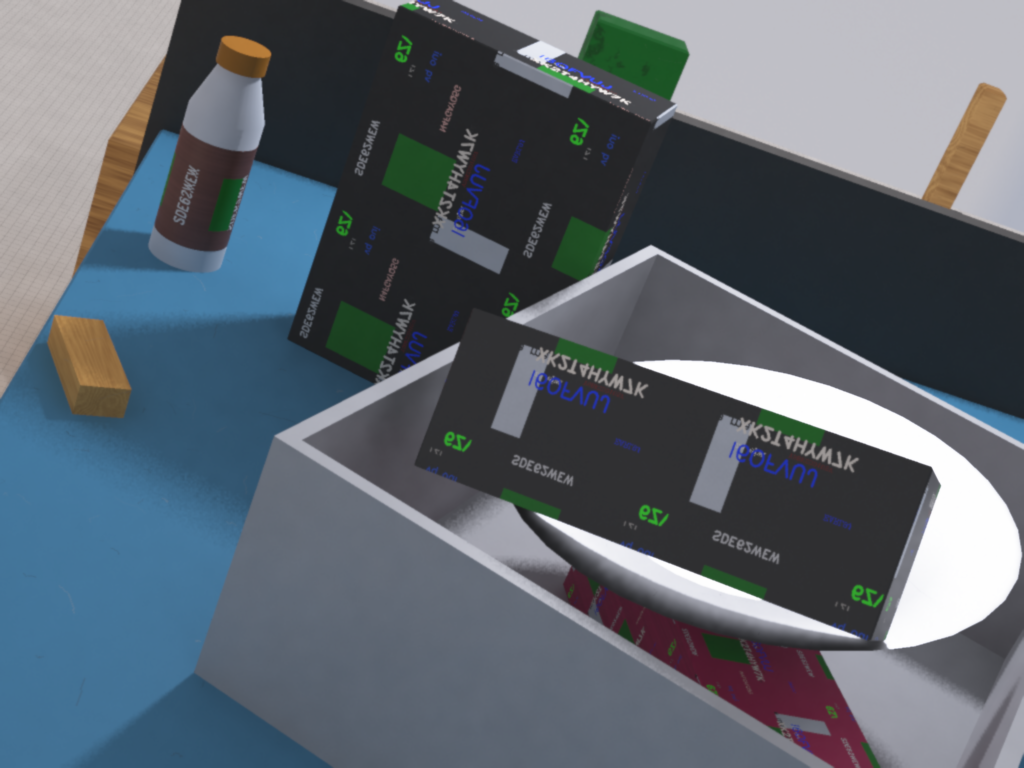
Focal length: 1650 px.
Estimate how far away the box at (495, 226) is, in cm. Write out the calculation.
Actual span: about 15.6 cm
Endpoints: (346, 163), (599, 270)
Span in the image = sqrt((599 - 346)^2 + (270 - 163)^2) = 275 px
Depth = focal length * actual span / span in the image = 1650 * 15.6 / 275 = 93.6 cm
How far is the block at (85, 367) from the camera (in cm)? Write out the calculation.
Actual span: about 3.1 cm
Endpoints: (59, 377), (117, 356)
Span in the image = sqrt((117 - 59)^2 + (377 - 356)^2) = 62 px
Depth = focal length * actual span / span in the image = 1650 * 3.1 / 62 = 82.5 cm
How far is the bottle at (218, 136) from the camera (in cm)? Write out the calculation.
Actual span: about 14.5 cm
Endpoints: (179, 268), (248, 39)
Span in the image = sqrt((248 - 179)^2 + (268 - 39)^2) = 239 px
Depth = focal length * actual span / span in the image = 1650 * 14.5 / 239 = 100.1 cm
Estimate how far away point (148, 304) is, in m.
0.959
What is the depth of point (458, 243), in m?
0.924
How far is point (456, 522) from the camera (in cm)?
86.4
